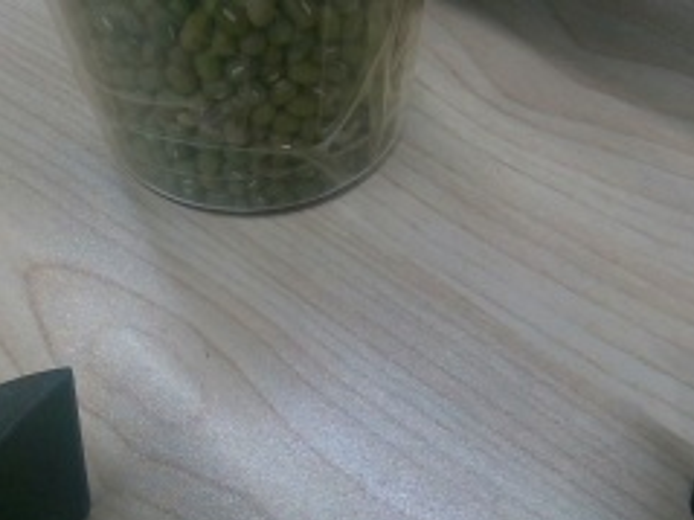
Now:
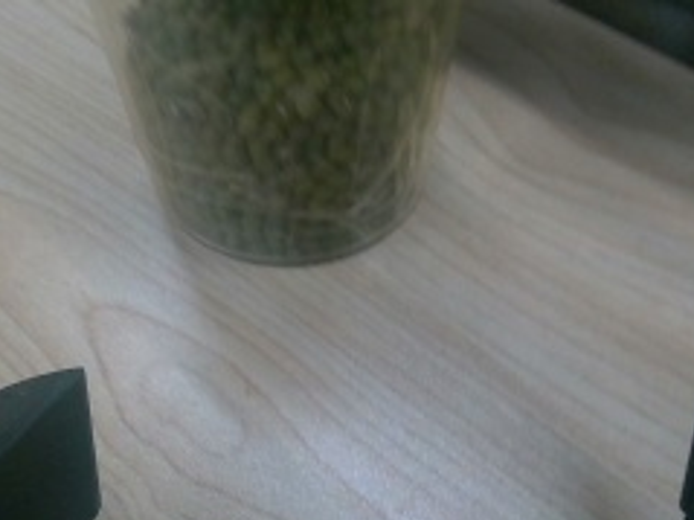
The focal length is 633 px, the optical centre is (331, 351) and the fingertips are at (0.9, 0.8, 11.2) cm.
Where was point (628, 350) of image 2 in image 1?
[635, 297]
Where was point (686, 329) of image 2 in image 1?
out of view
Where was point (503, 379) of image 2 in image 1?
[497, 333]
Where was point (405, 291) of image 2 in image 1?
[384, 241]
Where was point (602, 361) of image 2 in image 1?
[607, 311]
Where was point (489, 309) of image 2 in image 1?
[479, 257]
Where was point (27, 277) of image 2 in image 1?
out of view
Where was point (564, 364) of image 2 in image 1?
[565, 315]
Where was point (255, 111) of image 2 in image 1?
[200, 19]
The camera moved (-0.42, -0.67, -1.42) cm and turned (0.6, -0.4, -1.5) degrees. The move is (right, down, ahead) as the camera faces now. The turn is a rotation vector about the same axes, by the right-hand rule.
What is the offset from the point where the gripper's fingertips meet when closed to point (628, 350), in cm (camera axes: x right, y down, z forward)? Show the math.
In image 1: (635, 297)
Lens distortion: small
Corrected for the turn = (635, 297) rotated by (-0.6, 0.4, 1.5) degrees = (641, 312)
Disparity in y = 312 - 350 = -38 px
Pixels from centre = 312 - 351 = -39 px
Depth = (focal length * move down - pixels from centre * move ahead) / disparity = (633 * (-0.67) - (-39) * (-1.42)) / (-38) = (-424.11 - 55.38) / (-38) = -479.49 / (-38) = 12.6 cm
Right of the camera = (x - centre x) * depth / focal length = (628 - 331) * 12.6 / 633 = 5.9 cm
Down from the camera = (y - centre y) * depth / focal length = (350 - 351) * 12.6 / 633 = 0.0 cm
From the fingertips = (right, down, depth) - fingertips = (5.9, 0.0, 12.6) - (0.9, 0.8, 11.2) = (5.0, -0.8, 1.4) cm
Between the fingers? no
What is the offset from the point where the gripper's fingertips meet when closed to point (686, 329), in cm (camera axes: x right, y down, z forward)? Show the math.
In image 1: out of view, so can't triangulate
Depth: about 12.9 cm
Right of the camera = (x - centre x) * depth / focal length = (686 - 331) * 12.9 / 633 = 7.2 cm
Down from the camera = (y - centre y) * depth / focal length = (329 - 351) * 12.9 / 633 = -0.4 cm
From the fingertips = (right, down, depth) - fingertips = (7.2, -0.4, 12.9) - (0.9, 0.8, 11.2) = (6.3, -1.2, 1.7) cm
Between the fingers? no
